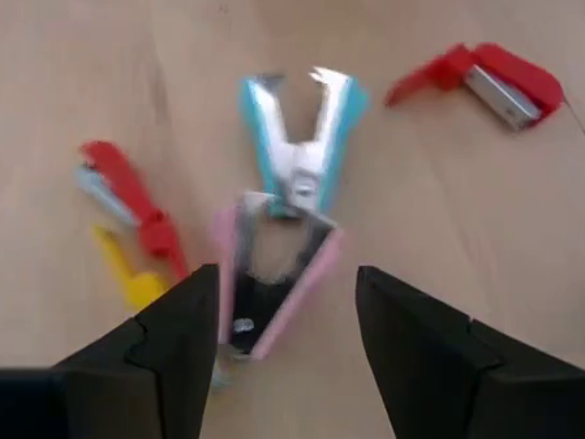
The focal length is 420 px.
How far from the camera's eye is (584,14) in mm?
198

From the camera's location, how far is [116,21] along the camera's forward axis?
7.11 inches

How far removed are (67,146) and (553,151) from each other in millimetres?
198

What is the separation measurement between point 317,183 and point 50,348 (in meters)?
0.114

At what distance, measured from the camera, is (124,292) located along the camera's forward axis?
0.150 m

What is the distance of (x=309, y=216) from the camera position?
0.509 ft

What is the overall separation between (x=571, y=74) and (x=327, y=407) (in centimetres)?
17.0

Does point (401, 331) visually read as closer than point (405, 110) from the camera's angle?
Yes

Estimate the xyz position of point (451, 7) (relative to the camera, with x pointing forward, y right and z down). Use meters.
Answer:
(0.195, 0.071, -0.095)

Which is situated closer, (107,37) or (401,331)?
(401,331)

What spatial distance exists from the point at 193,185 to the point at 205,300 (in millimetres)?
89

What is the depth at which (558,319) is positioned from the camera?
0.162m

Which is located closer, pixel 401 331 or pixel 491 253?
pixel 401 331

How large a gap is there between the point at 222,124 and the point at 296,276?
0.070 m

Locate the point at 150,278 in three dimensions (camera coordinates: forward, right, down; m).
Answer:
(0.145, -0.050, 0.021)

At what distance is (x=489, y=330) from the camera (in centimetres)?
7.5

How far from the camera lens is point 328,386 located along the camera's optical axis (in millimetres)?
150

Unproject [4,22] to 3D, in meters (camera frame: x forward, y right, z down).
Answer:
(0.176, -0.130, -0.089)

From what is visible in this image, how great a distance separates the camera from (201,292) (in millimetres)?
85

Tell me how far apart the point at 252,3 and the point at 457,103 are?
10.0 cm

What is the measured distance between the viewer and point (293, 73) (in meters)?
0.180
